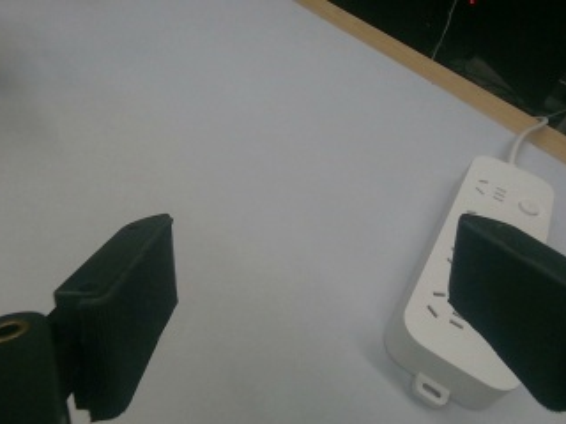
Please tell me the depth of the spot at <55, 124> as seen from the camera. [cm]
Approximately 32.5 centimetres
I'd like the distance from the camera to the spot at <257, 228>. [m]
Approximately 0.282 metres
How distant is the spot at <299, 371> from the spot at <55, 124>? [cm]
Approximately 28.6 centimetres
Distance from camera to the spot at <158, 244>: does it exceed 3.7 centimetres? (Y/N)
Y
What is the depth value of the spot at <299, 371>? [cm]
Approximately 21.7 centimetres
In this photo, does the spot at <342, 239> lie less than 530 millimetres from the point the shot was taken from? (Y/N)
Y
